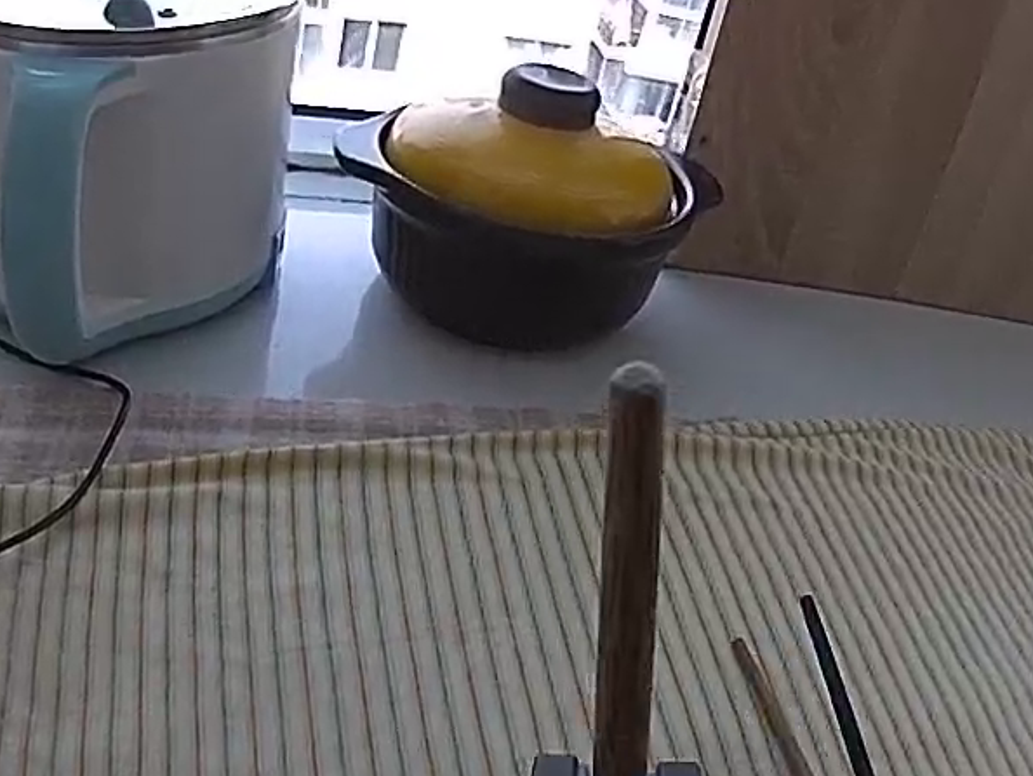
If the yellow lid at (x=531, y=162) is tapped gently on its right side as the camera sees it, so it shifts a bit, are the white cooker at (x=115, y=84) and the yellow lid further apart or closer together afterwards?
Closer together.
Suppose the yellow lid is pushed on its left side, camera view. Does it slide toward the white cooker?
No.
